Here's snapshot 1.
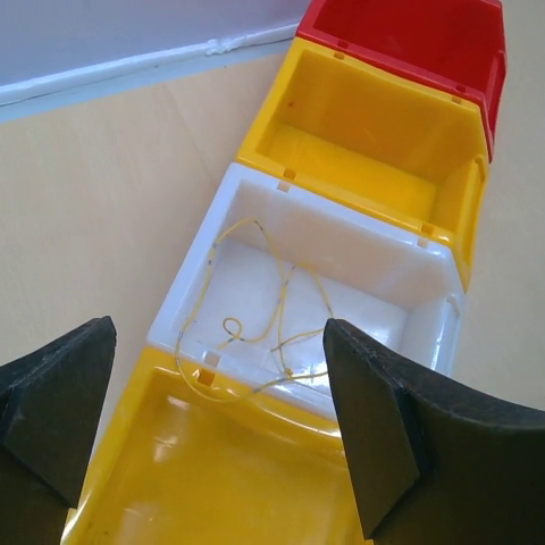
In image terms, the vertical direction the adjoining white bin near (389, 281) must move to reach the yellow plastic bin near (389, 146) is up.
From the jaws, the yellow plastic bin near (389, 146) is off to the right as seen in the photo.
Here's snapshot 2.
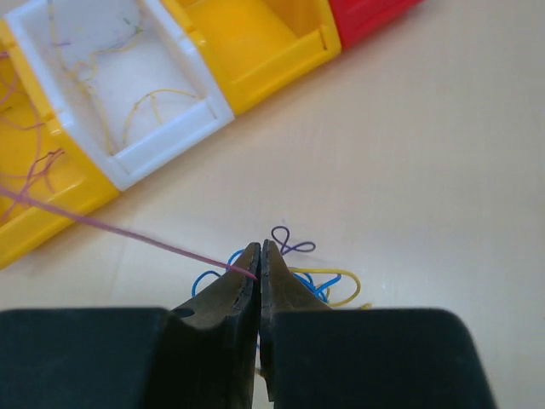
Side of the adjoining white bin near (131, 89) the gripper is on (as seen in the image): right
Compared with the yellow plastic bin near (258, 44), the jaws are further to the right in the image.
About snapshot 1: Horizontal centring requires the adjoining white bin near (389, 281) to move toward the left.
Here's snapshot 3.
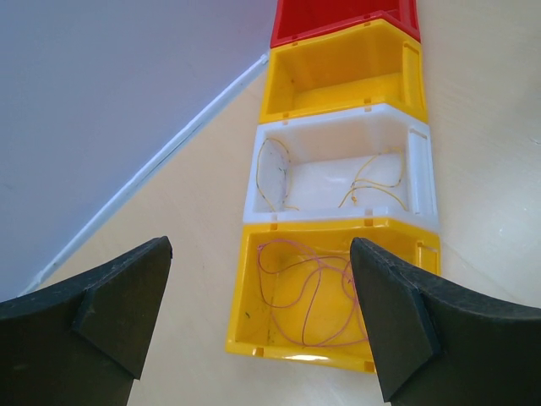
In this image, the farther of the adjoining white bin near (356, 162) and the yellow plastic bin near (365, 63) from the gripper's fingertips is the yellow plastic bin.
